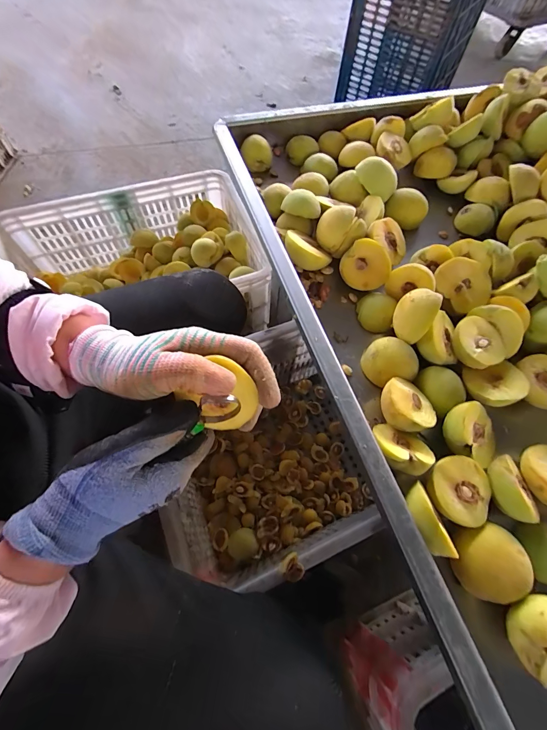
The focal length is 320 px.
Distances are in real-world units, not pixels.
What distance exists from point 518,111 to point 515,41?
1950mm

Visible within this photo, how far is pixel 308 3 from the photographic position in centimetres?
191.6

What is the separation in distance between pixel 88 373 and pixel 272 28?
2.375 metres

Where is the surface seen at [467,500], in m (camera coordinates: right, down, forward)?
(0.184, 0.129, 0.302)

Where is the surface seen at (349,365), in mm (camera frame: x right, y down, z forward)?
(96, 1, 401)

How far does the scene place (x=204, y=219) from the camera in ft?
2.583

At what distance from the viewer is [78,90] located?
142.1 cm

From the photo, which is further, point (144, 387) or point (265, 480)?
point (265, 480)

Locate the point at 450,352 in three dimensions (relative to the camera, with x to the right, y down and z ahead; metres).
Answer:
(0.213, -0.015, 0.383)

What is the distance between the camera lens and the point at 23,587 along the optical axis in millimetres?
197

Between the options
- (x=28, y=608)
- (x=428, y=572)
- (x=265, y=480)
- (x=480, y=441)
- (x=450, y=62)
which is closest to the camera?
(x=28, y=608)

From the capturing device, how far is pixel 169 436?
0.707 ft

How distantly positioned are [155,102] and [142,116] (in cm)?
13.6

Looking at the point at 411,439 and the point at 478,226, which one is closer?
the point at 411,439

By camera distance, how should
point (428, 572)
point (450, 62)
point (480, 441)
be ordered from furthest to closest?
1. point (450, 62)
2. point (480, 441)
3. point (428, 572)

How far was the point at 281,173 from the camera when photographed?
0.587 meters

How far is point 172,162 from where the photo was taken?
1267 millimetres

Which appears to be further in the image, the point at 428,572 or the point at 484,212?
the point at 484,212

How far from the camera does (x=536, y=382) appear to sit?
370 mm

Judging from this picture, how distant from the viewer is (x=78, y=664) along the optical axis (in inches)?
11.65

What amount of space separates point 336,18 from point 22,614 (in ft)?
9.225

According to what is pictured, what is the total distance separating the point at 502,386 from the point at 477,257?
0.191 metres

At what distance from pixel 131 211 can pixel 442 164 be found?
66.8 centimetres
